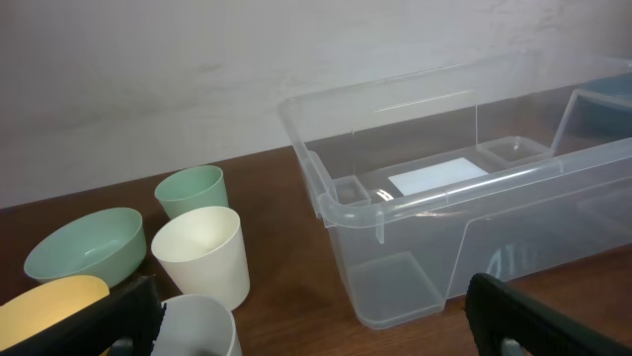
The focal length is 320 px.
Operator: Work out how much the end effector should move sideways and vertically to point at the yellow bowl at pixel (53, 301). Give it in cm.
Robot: left 25.0 cm; down 16.6 cm
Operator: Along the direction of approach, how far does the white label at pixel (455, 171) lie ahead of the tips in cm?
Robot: about 34.3 cm
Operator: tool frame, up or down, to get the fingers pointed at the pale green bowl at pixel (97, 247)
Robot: down
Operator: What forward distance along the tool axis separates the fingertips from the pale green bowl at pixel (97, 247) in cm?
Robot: about 26.2 cm
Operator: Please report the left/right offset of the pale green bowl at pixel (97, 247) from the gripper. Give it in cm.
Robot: left 28.7 cm
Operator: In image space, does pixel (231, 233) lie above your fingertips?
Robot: yes
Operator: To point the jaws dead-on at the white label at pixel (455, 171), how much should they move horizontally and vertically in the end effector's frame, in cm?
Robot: right 19.8 cm; down 11.9 cm
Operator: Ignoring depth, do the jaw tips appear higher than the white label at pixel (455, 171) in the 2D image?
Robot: no
